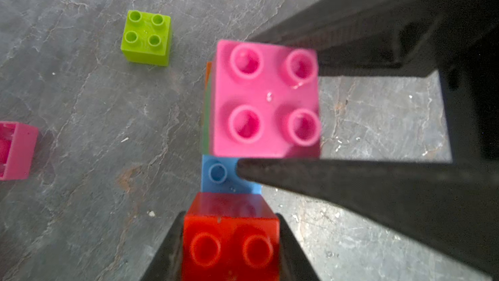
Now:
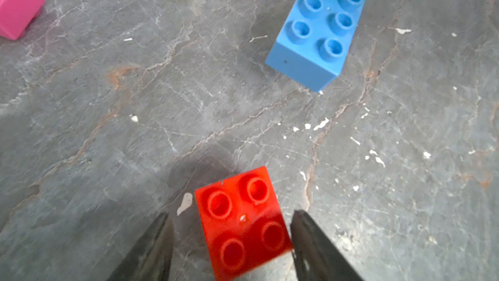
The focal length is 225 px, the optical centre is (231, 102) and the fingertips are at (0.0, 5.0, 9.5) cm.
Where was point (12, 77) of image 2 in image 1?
[36, 210]
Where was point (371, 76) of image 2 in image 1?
[340, 108]
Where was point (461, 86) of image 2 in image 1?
[416, 93]
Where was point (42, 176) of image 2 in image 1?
out of view
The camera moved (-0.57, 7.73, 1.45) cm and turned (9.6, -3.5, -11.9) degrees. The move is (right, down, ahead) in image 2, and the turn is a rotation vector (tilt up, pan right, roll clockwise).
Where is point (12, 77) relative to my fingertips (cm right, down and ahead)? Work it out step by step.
Same point in image 1: (36, 210)
Lens distortion: small, but non-square pixels can throw off triangulation
Depth by eye: about 13.0 cm
Right of the camera: about -12.7 cm
Down from the camera: about -1.3 cm
Offset = (right, down, depth) - fingertips = (-12.7, -1.3, 13.0) - (0.0, 5.0, 9.5) = (-12.7, -6.3, 3.5) cm
Would the fingertips close on that exact spot? no
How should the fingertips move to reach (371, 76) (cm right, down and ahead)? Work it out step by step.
Same point in image 1: (340, 108)
Lens distortion: small
Corrected for the turn = (340, 108) rotated by (-9.6, 3.5, 11.9) degrees = (353, 172)
Parallax in y = 172 - 76 = 96 px
Pixels from centre = 172 - 102 = 70 px
Depth = (focal length * move down - pixels from centre * move ahead) / parallax = (225 * 7.73 - 70 * 1.45) / 96 = (1739.25 - 101.5) / 96 = 1637.75 / 96 = 17.1 cm
Right of the camera: about 10.6 cm
Down from the camera: about -1.8 cm
Offset = (right, down, depth) - fingertips = (10.6, -1.8, 17.1) - (0.0, 5.0, 9.5) = (10.6, -6.8, 7.6) cm
Would the fingertips close on that exact spot? no
